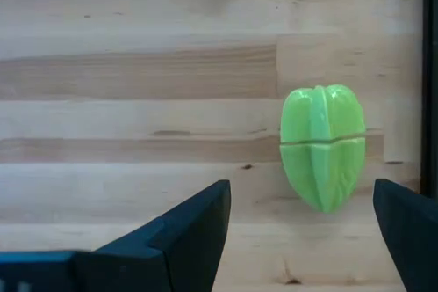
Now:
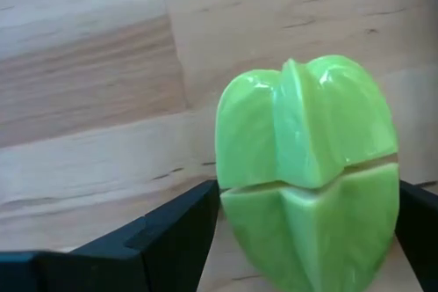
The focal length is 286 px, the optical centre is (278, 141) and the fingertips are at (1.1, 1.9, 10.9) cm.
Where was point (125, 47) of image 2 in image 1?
[248, 58]
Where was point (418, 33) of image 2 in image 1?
[405, 81]
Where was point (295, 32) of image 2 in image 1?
[341, 68]
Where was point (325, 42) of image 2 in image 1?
[356, 76]
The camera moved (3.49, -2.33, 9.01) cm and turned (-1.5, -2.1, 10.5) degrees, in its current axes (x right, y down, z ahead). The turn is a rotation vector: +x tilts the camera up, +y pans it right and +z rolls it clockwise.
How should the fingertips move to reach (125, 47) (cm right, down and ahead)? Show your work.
Same point in image 1: (248, 58)
Lens distortion: small
With the camera's turn undone = (248, 58) rotated by (1.5, 2.1, -10.5) degrees = (243, 56)
Shift in x = 243 − 125 = 118 px
Pixels from centre = 243 − 278 = -35 px
Depth = (focal length × move right − pixels from centre × move ahead) ÷ shift = (286 × 3.49 − (-35) × 9.01) ÷ 118 = (998.14 − (-315.35)) ÷ 118 = 1313.49 ÷ 118 = 11.1 cm
Right of the camera = (x − centre x) × depth ÷ focal length = (125 − 278) × 11.1 ÷ 286 = -5.9 cm
Down from the camera = (y − centre y) × depth ÷ focal length = (47 − 141) × 11.1 ÷ 286 = -3.6 cm
From the fingertips = (right, down, depth) − fingertips = (-5.9, -3.6, 11.1) − (1.1, 1.9, 10.9) = (-7.0, -5.5, 0.2) cm
Between the fingers? no
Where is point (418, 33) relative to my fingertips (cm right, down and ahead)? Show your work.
Same point in image 1: (405, 81)
Lens distortion: small
With the camera's turn undone = (405, 81) rotated by (1.5, 2.1, -10.5) degrees = (404, 48)
Shift in y = 48 − 33 = 15 px
Pixels from centre = 48 − 141 = -93 px
Depth = (focal length × move down − pixels from centre × move ahead) ÷ shift = (286 × (-2.33) − (-93) × 9.01) ÷ 15 = (-666.38 − (-837.93)) ÷ 15 = 171.55 ÷ 15 = 11.4 cm
Right of the camera = (x − centre x) × depth ÷ focal length = (418 − 278) × 11.4 ÷ 286 = 5.6 cm
Down from the camera = (y − centre y) × depth ÷ focal length = (33 − 141) × 11.4 ÷ 286 = -4.3 cm
From the fingertips = (right, down, depth) − fingertips = (5.6, -4.3, 11.4) − (1.1, 1.9, 10.9) = (4.5, -6.2, 0.5) cm
Between the fingers? no
